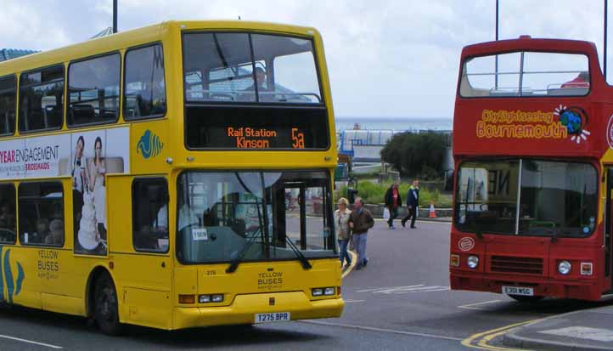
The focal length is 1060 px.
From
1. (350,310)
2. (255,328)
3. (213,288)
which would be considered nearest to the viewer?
(213,288)

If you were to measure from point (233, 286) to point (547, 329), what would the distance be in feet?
13.6

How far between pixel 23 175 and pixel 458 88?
7.21m

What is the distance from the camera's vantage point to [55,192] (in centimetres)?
1608

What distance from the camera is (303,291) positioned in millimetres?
13664

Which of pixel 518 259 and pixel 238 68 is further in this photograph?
pixel 518 259

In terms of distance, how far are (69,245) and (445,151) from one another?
5858 cm

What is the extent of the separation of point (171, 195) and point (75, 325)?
14.5 feet

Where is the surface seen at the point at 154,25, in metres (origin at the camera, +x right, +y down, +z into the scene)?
(-1.96, -1.93, 13.70)

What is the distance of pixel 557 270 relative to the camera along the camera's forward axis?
16312 mm

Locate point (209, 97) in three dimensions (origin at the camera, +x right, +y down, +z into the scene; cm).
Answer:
(-122, -98, 1332)

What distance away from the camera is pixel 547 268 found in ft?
53.8

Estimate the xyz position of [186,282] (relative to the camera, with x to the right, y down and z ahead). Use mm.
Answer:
(-1464, 1304, 12953)

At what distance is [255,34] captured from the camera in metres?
13.9

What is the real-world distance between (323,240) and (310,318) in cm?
103

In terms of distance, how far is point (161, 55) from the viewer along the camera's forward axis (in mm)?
13398

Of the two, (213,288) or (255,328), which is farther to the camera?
(255,328)

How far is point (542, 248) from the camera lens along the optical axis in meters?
16.5

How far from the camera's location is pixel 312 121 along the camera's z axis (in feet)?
45.8

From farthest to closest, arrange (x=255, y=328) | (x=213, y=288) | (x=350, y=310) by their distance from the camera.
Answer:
1. (x=350, y=310)
2. (x=255, y=328)
3. (x=213, y=288)

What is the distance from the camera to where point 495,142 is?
671 inches

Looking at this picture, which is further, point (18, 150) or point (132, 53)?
point (18, 150)

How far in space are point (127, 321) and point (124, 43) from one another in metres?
3.71
